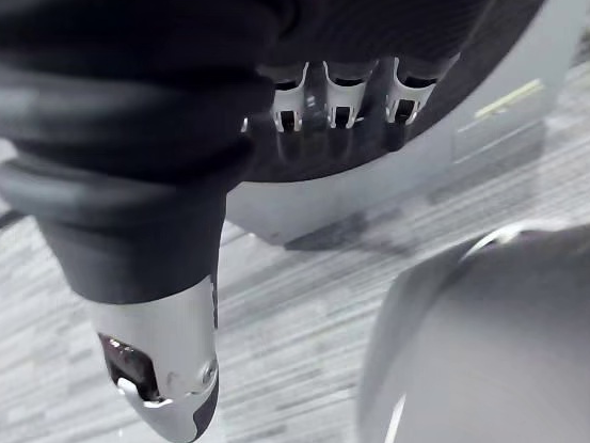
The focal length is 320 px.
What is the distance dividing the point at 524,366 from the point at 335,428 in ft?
1.81

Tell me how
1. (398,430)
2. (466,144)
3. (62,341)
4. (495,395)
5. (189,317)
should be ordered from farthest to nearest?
(62,341), (466,144), (398,430), (495,395), (189,317)

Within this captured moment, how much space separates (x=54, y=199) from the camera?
43 millimetres

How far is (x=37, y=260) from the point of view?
113.7cm

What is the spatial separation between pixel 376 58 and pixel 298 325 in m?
0.62

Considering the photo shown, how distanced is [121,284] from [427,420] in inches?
4.82

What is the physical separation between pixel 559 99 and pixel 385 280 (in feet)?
1.44

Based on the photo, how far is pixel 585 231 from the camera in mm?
117

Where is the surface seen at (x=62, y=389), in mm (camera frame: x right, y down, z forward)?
(-633, 457, 883)

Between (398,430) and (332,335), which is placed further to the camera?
(332,335)

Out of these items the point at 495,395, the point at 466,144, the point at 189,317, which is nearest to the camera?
the point at 189,317

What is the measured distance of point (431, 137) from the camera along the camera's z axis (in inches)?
18.19

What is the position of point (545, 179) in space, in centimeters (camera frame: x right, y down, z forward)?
(41.7, -6.9, 52.4)

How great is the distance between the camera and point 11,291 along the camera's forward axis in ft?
3.78

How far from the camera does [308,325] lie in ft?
2.06

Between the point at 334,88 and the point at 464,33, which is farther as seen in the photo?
the point at 334,88

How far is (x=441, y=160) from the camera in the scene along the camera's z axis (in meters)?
0.54

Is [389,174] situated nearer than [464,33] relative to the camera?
No

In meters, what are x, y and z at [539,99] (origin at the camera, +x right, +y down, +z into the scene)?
(0.358, -0.179, 0.464)

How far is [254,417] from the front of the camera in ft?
2.03

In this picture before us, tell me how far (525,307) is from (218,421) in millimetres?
702

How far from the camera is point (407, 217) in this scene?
0.61m

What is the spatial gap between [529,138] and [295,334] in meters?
0.56
